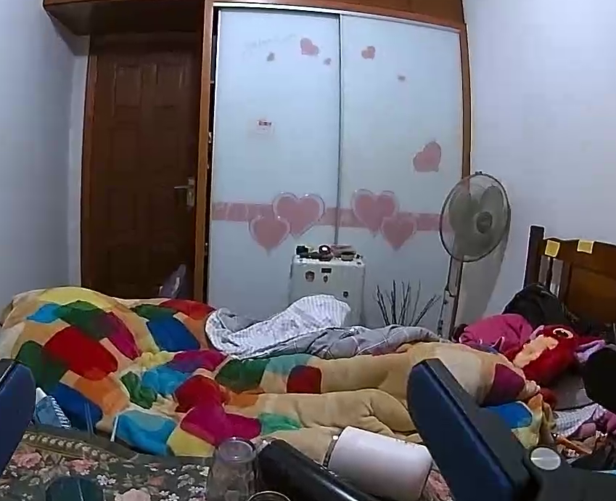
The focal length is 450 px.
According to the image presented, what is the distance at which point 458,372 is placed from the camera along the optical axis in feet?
3.08

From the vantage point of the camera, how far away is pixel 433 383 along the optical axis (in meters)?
0.11

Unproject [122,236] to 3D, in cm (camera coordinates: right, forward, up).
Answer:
(-128.3, 290.8, 9.6)

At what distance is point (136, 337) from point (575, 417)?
127.9cm

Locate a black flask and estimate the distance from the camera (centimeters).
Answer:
(319,485), 49.7 centimeters

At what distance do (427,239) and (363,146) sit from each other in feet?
2.13

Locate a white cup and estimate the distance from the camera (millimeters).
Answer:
[379, 465], 530 millimeters

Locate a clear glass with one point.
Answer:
(228, 470)

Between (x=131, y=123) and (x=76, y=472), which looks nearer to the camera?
(x=76, y=472)

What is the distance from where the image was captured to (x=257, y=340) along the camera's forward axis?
1286 millimetres

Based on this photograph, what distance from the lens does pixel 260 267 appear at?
2.46m

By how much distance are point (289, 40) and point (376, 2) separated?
58.5 cm

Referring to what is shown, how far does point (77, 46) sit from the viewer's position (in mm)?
2646

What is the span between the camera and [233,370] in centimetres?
108.0

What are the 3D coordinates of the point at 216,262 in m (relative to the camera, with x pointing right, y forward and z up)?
(-0.503, 2.428, -0.067)

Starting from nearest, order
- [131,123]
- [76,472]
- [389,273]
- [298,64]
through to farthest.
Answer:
1. [76,472]
2. [298,64]
3. [389,273]
4. [131,123]

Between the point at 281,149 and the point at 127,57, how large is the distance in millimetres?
1411

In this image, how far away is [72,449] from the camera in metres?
0.67

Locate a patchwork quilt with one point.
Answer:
(191, 371)

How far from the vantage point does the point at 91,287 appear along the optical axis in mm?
2926

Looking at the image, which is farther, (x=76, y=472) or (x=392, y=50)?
(x=392, y=50)
